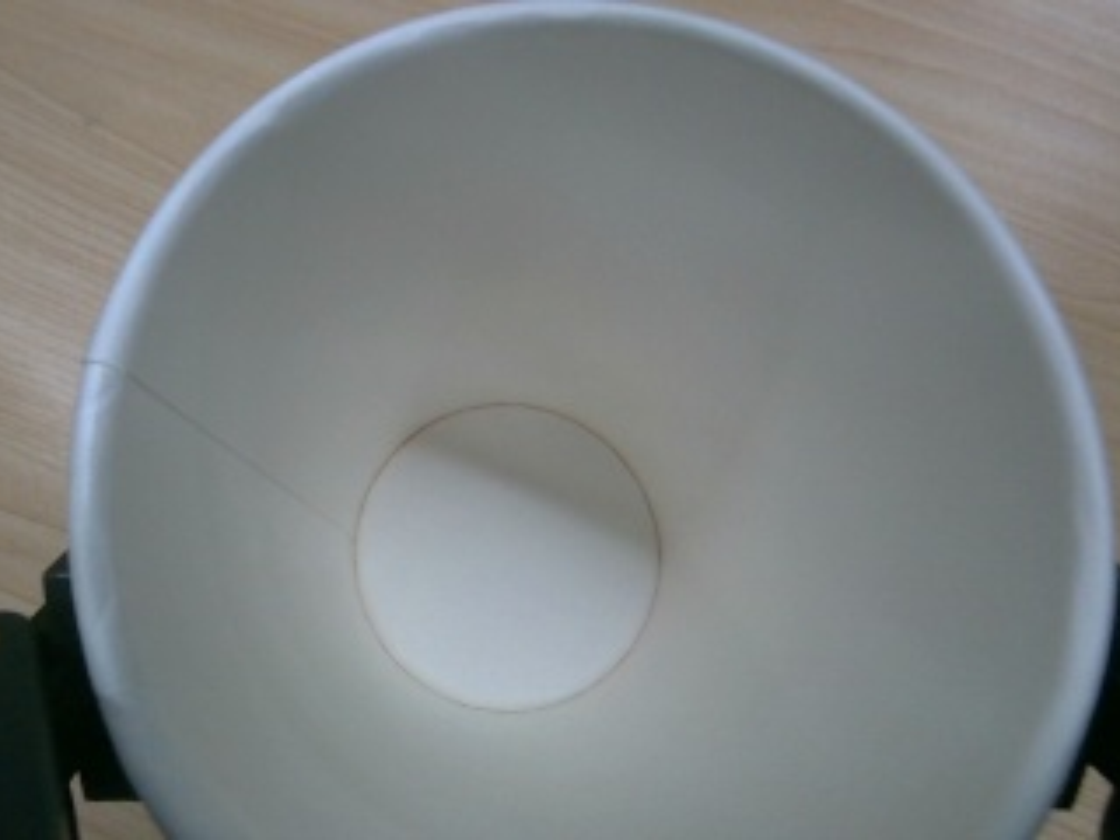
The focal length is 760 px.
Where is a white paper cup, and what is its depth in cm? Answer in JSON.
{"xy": [575, 456], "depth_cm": 15.2}
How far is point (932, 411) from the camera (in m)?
0.080
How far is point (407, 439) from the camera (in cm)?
15.0
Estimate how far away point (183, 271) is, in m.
0.073
